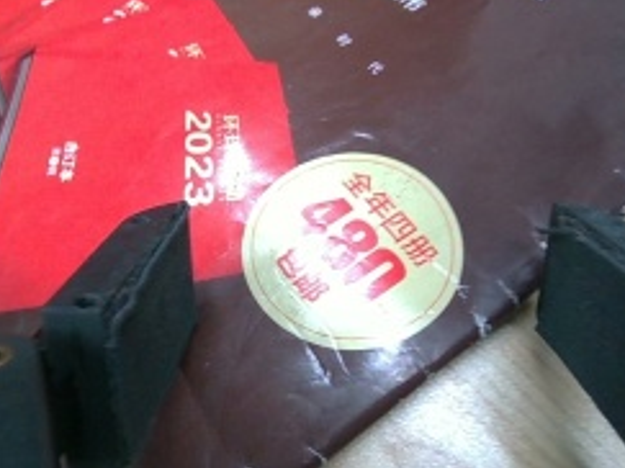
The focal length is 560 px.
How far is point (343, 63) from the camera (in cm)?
13.6
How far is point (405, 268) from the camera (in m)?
0.107
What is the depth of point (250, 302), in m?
0.105
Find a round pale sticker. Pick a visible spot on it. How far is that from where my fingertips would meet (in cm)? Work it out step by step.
Where the fingertips would meet: at (361, 235), depth ≈ 11.2 cm
Round pale sticker: at (353, 250), depth ≈ 11.0 cm
Forward = object depth - fingertip depth = 11.0 - 11.2 = -0.2 cm
Right of the fingertips ≈ -0.2 cm
Down from the fingertips ≈ 0.3 cm
Total distance = sqrt(forward^2 + right^2 + down^2) = sqrt((-0.2)^2 + (-0.2)^2 + 0.3^2) = 0.4 cm
